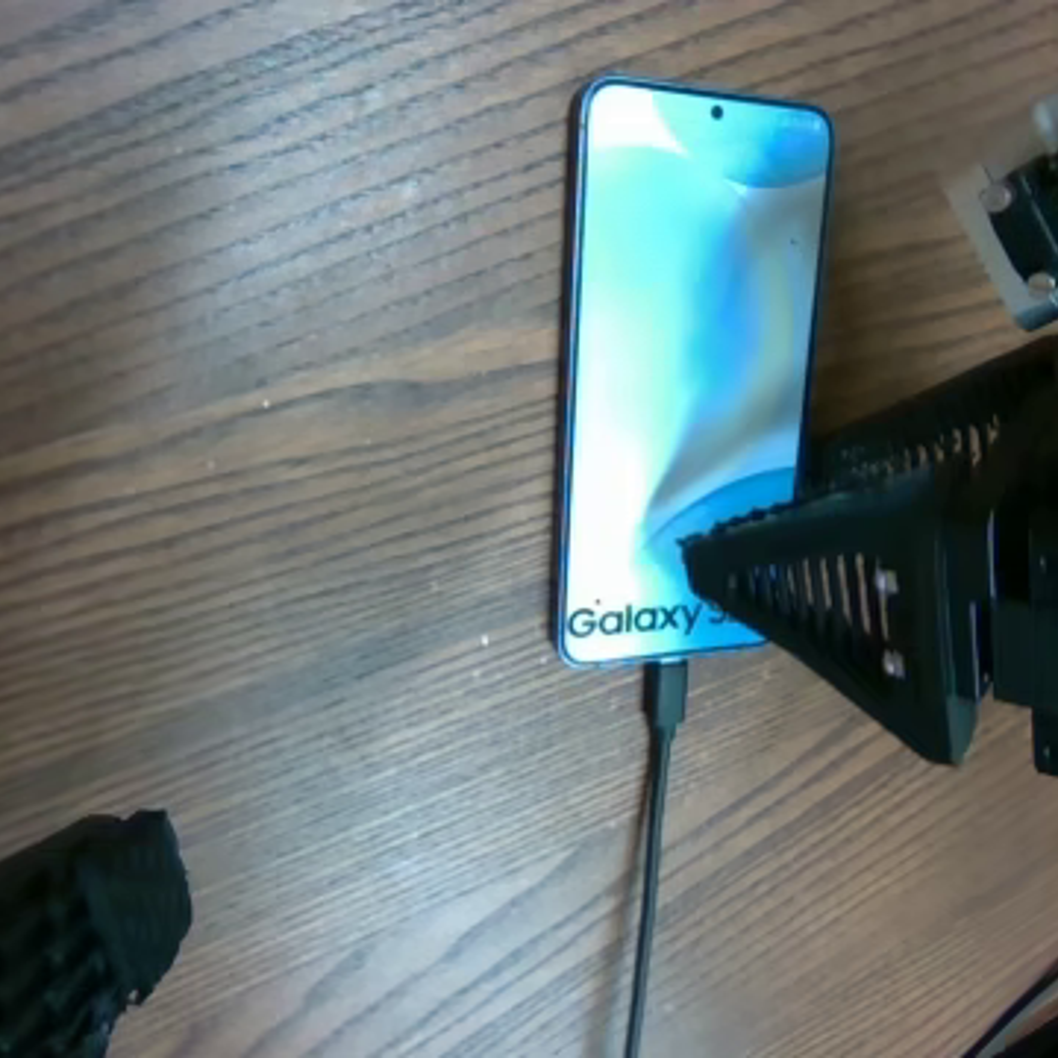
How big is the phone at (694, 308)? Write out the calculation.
True span: about 15.6 cm
Edge pixels: (676, 653), (706, 90)
Span in pixels = sqrt((706 - 676)^2 + (653 - 90)^2) = 564 px
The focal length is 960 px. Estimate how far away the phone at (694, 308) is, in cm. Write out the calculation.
Depth = focal length * true span / span in pixels = 960 * 15.6 / 564 = 26.6 cm
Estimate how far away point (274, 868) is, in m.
0.26
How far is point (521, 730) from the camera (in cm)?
28.3
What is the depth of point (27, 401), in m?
0.21
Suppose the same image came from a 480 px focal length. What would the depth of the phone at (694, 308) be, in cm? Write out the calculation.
Depth = focal length * true span / span in pixels = 480 * 15.6 / 564 = 13.3 cm
